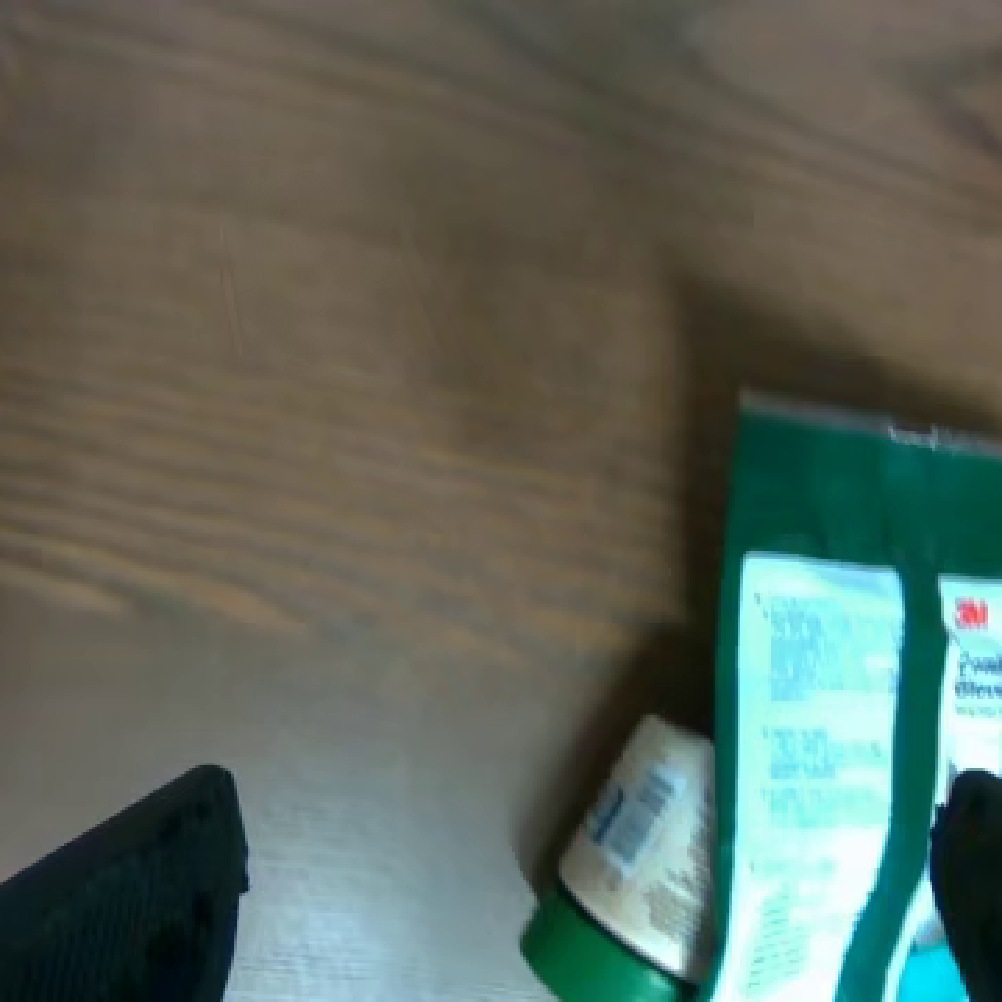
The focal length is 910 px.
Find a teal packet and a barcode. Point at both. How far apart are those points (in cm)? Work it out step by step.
Teal packet: pixel (894, 527), depth ~ 26.6 cm
Barcode: pixel (627, 830), depth ~ 26.2 cm
Offset across the image ~ 11.8 cm
Depth offset = 26.6 - 26.2 = 0.4 cm
Straight-line distance = sqrt(offset across the image**2 + depth offset**2) = sqrt(11.8**2 + 0.4**2) = 11.8 cm
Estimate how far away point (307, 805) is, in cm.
30.2
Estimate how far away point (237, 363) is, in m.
0.32
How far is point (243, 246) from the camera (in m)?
0.32
